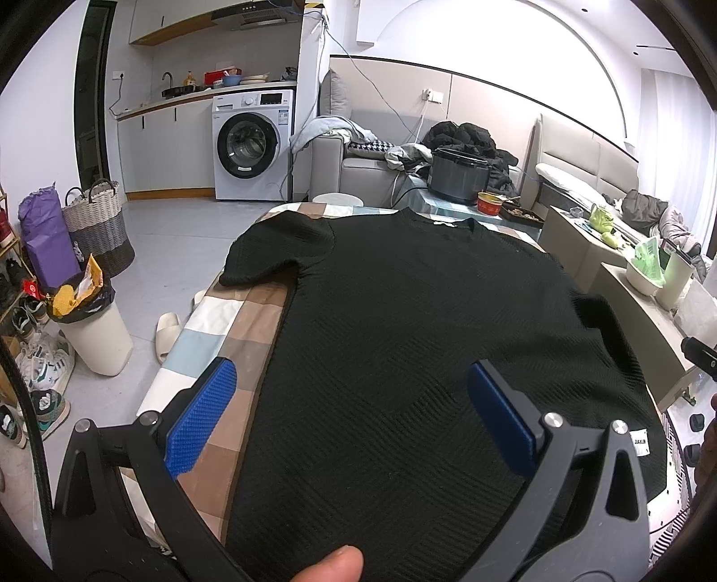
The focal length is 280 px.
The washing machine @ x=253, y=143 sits 6.5 ft from the camera.
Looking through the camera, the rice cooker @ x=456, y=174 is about 3.8 ft away.
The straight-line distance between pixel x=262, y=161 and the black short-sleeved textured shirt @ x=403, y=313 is 6.7 ft.
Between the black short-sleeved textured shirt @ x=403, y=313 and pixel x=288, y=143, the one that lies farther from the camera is pixel x=288, y=143.
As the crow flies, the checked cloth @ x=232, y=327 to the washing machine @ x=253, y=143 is 7.0 ft.
